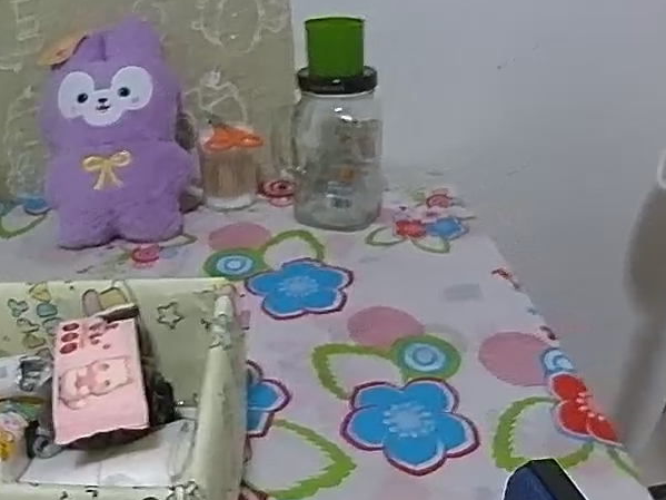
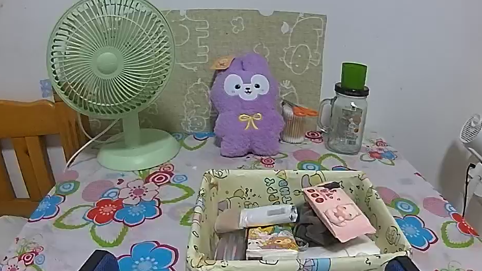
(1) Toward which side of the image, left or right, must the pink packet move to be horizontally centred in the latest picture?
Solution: left
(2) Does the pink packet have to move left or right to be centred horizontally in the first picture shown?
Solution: right
